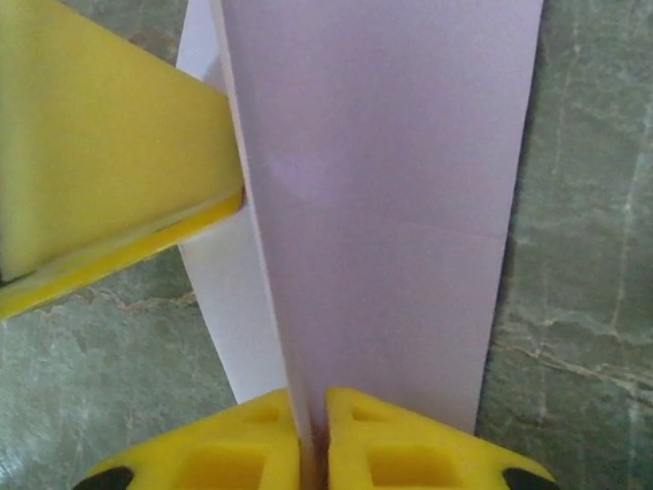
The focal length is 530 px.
In this photo, of pixel <524, 54> and pixel <59, 82>, the more distant one is pixel <524, 54>.
The paper at <390, 100> sits 3.7 inches from the camera.
From the viewpoint of this photo, pixel <215, 396> is 4.9 inches away.
distance from pixel <95, 446> to the paper at <390, 100> is roughly 5.0 inches
From the camera's viewpoint, the closer of pixel <107, 291> and pixel <4, 223> is pixel <4, 223>.
Seen from the camera, pixel <228, 144> lies at a depth of 3.3 inches.
Pixel <95, 446> lies at roughly 5.9 inches from the camera.
